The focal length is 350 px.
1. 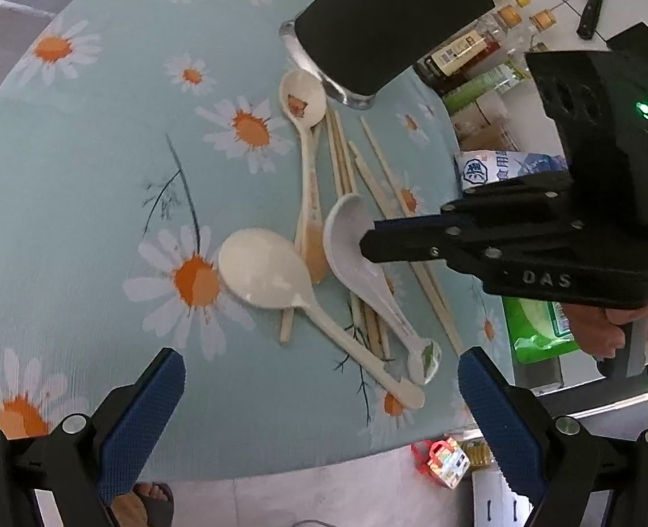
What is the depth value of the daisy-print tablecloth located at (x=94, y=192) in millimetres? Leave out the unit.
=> 125
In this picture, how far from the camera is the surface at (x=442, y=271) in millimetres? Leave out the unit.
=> 294
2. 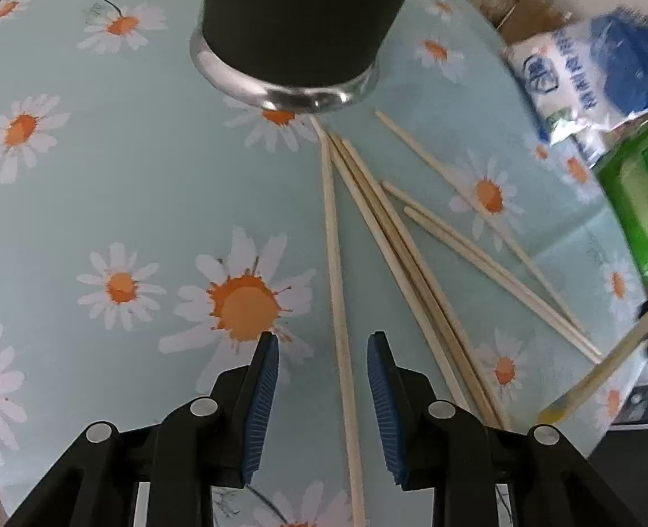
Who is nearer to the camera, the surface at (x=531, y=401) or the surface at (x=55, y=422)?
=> surface at (x=55, y=422)
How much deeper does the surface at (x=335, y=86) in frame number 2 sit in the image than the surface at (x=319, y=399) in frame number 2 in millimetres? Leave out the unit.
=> 40
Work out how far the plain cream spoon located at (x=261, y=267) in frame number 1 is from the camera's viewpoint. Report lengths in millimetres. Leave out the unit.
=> 169
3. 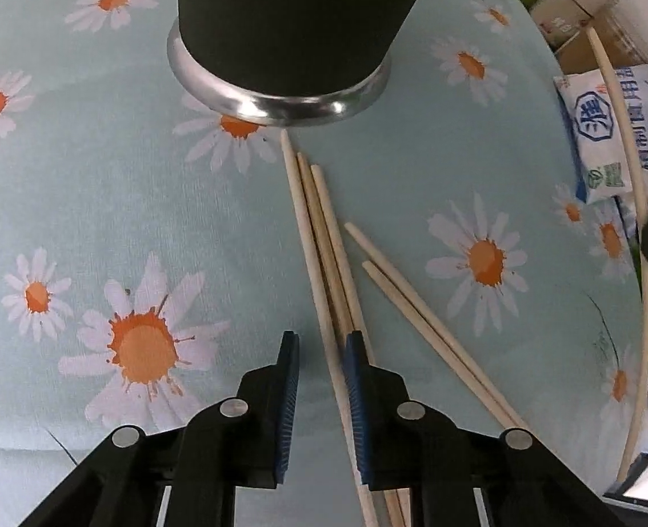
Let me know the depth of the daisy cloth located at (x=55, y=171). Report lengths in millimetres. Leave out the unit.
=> 118
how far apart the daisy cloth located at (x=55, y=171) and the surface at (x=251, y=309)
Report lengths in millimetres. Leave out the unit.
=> 108
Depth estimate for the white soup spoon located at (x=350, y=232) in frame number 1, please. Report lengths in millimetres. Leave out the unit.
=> 183
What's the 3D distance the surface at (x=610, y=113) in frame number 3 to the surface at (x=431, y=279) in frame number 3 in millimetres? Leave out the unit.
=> 197
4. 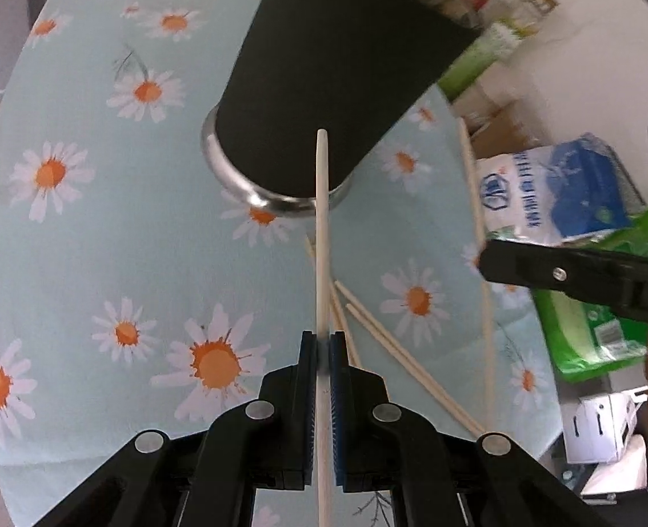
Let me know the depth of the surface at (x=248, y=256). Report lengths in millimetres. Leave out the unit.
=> 214
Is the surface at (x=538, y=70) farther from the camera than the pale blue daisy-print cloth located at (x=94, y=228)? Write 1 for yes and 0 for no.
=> 1
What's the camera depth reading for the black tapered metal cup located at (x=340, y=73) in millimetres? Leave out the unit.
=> 140
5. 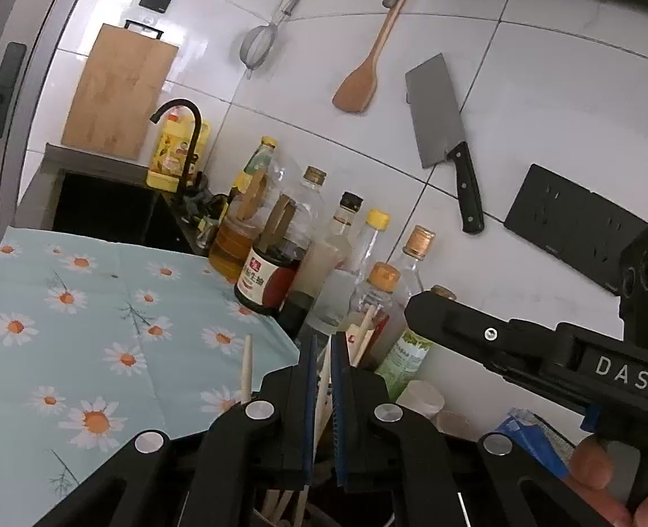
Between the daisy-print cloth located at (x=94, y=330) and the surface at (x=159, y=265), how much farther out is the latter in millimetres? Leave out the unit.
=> 215
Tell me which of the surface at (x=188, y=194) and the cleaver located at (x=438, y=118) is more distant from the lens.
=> surface at (x=188, y=194)
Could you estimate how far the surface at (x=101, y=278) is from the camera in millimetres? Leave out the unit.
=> 456
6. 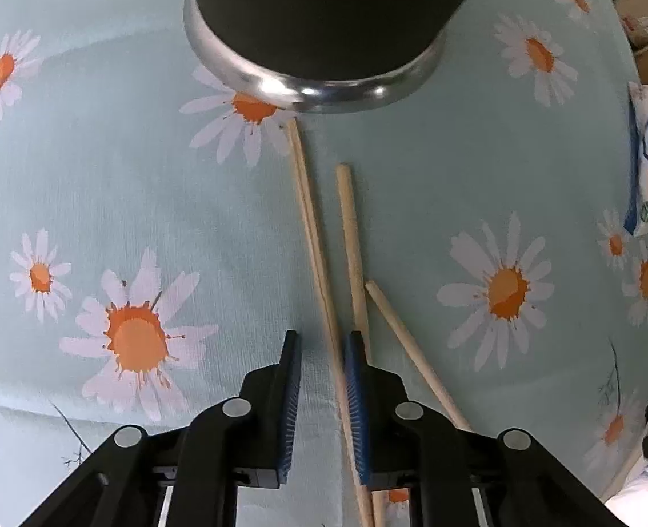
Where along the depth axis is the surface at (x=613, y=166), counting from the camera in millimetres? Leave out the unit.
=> 151
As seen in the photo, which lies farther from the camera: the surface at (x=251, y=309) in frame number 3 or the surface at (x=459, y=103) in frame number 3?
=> surface at (x=459, y=103) in frame number 3
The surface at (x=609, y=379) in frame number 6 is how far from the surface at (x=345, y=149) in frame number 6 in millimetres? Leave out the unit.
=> 205
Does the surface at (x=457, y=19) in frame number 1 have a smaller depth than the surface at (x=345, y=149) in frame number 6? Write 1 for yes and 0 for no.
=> 0
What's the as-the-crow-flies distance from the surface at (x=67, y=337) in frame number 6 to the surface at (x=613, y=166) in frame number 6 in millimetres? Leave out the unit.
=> 293
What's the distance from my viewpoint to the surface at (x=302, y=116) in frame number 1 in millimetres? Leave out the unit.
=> 235
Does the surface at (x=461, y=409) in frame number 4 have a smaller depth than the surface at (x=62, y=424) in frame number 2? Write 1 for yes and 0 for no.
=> 0
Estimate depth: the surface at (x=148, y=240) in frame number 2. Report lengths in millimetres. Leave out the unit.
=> 135
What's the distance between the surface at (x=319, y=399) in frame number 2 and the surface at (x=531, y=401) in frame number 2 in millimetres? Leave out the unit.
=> 123
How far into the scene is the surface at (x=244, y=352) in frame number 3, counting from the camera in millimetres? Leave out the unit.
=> 125
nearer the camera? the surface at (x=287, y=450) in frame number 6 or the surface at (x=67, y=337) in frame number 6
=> surface at (x=287, y=450) in frame number 6
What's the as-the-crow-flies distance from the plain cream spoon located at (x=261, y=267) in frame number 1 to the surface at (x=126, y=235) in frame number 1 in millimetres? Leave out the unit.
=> 66
